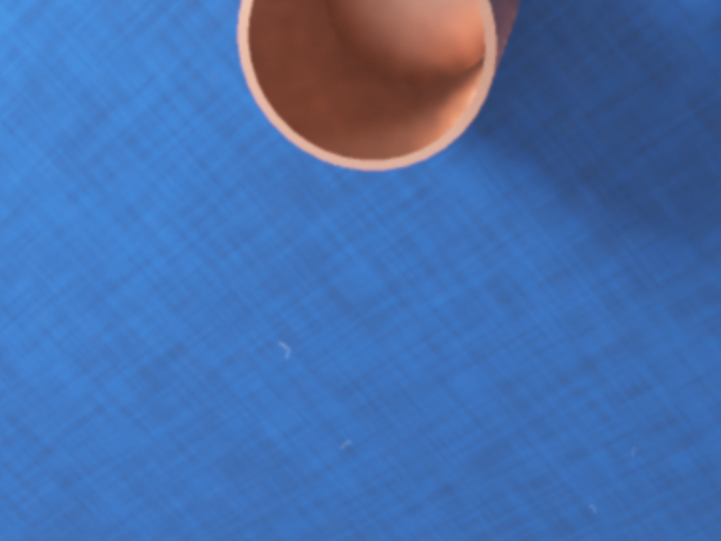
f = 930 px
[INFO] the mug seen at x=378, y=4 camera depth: 34.8 cm
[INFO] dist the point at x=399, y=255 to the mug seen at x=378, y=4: 10.7 cm
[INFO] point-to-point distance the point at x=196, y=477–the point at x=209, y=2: 24.3 cm
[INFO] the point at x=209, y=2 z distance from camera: 36.7 cm
